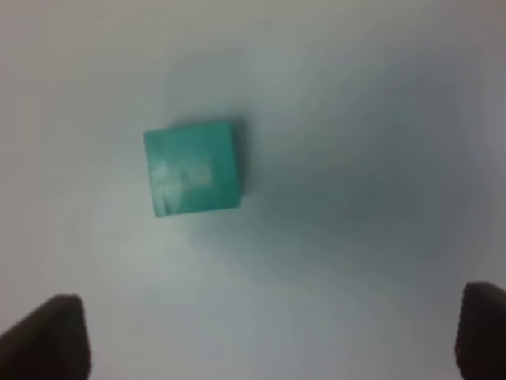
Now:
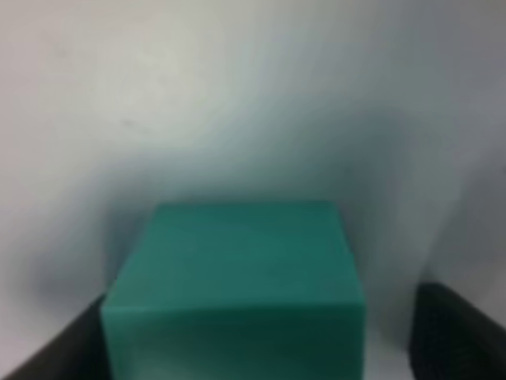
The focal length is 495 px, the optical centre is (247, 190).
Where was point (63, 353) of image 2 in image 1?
on the gripper
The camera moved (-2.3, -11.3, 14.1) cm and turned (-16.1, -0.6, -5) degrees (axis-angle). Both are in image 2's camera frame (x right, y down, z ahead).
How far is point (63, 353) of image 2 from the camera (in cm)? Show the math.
Same point in image 1: it moves with the camera, so can't triangulate
Depth by eye ~ 10.0 cm
